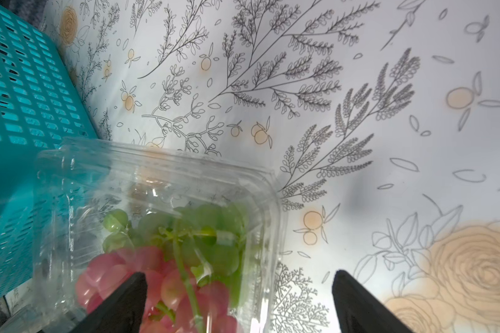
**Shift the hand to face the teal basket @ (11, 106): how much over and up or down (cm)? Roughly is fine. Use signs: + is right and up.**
(-18, +5)

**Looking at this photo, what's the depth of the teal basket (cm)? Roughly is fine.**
16

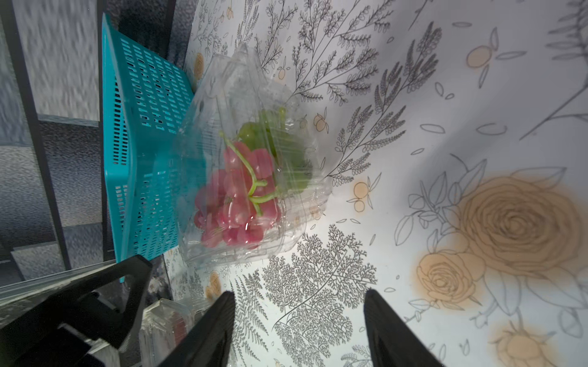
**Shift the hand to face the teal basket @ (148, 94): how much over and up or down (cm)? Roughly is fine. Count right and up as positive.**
(-18, +7)

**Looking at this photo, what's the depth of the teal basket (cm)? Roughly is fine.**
25

